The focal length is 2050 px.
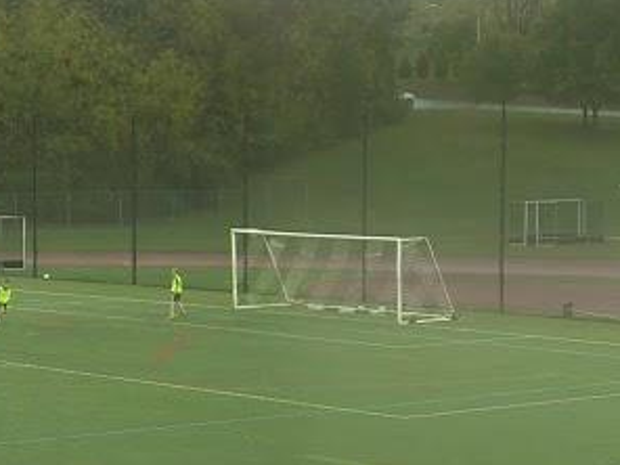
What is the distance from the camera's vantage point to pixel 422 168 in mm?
73813

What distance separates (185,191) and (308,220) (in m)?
4.02

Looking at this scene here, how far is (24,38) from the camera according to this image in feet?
227

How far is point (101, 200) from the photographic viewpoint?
210 feet

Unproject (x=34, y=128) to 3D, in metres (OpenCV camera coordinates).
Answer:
(-8.11, -3.06, 60.14)

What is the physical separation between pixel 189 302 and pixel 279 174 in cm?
2435

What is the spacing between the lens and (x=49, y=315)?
41.4 metres

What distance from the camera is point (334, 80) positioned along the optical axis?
70.8 metres

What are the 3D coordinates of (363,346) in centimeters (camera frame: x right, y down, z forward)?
(94, 201, 3618)

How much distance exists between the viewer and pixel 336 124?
70.6 metres

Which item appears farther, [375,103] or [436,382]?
[375,103]

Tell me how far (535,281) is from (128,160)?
1984 centimetres

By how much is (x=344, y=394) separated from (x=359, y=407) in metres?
1.17

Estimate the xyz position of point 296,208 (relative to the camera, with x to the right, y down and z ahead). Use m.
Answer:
(-0.44, -0.77, 65.79)

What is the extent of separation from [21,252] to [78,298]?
1251 centimetres

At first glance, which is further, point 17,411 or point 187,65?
point 187,65

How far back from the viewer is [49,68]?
68.7 meters

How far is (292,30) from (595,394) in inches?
1649

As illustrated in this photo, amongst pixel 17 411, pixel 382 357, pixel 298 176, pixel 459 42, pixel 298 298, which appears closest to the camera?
pixel 17 411

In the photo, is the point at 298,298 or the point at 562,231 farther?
the point at 562,231

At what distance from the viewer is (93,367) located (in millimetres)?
32729

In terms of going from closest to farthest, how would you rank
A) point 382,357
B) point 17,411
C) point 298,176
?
point 17,411 < point 382,357 < point 298,176

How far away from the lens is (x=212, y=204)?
215 feet
